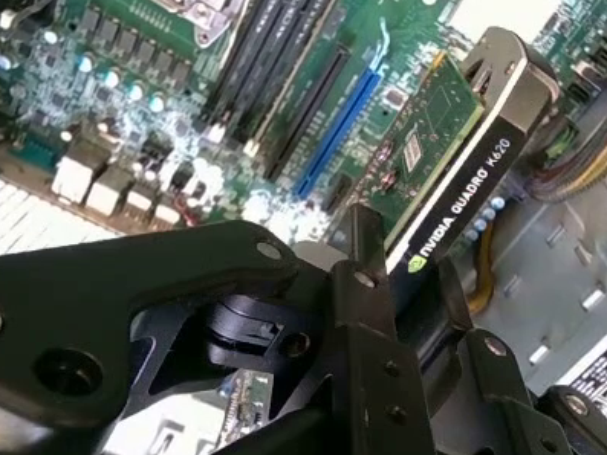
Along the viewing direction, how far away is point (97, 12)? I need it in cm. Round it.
Close to 34 cm.
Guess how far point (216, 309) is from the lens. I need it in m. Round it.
Close to 0.10 m.
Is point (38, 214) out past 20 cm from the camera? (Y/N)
Y
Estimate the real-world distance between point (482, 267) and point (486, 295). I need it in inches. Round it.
Around 1 in.
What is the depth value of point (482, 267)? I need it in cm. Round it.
36 cm.
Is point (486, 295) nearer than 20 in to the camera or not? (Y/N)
Y
